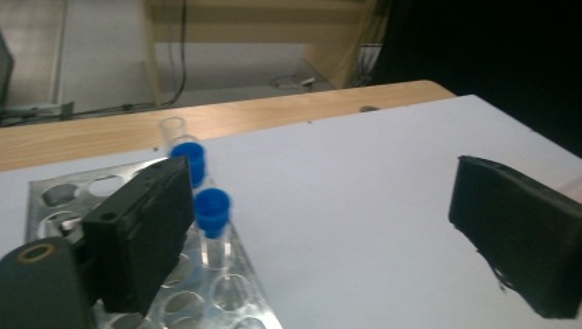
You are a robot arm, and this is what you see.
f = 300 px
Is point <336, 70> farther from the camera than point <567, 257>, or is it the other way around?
Point <336, 70>.
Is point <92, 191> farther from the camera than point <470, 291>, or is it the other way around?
Point <470, 291>.
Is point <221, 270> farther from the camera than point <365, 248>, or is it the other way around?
Point <365, 248>.
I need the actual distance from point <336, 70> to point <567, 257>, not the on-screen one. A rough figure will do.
Roughly 2024 millimetres.
